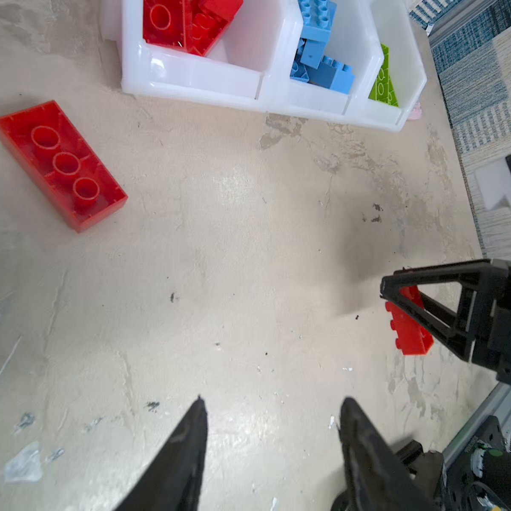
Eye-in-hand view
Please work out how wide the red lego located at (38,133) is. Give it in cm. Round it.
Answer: ~3 centimeters.
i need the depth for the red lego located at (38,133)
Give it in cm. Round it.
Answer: ~16 centimeters.
